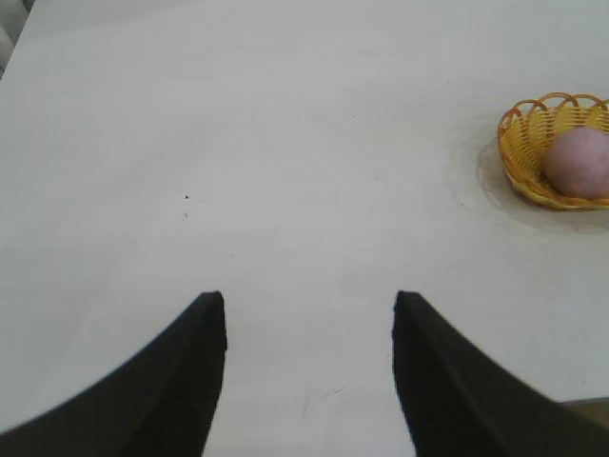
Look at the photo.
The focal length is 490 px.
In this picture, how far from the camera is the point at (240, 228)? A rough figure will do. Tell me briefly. Close to 0.41 m.
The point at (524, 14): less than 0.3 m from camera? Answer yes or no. No
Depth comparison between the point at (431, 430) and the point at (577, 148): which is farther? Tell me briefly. The point at (577, 148) is further away.
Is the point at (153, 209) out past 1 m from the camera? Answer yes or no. No
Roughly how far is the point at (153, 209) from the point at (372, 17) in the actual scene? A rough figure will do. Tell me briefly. Roughly 0.35 m in a straight line.
